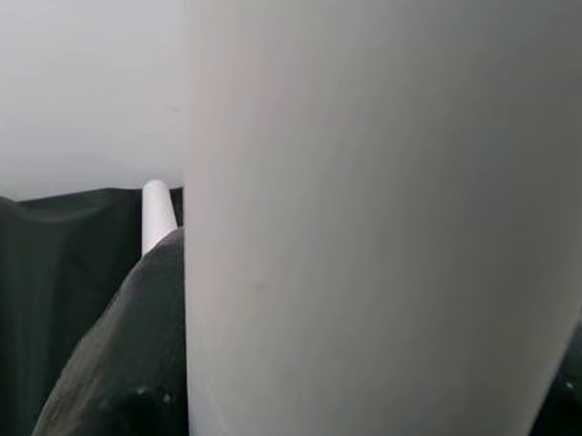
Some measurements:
Please report the distance between the lens and pixel (x=297, y=174). Give it in cm.

5.3 cm or so.

Camera distance of pixel (x=164, y=289)? Give it in cm.

Approximately 6.7 cm.

how far away is pixel (x=417, y=175) from the camera in this shot
Give it in cm.

The depth is 5.0 cm.

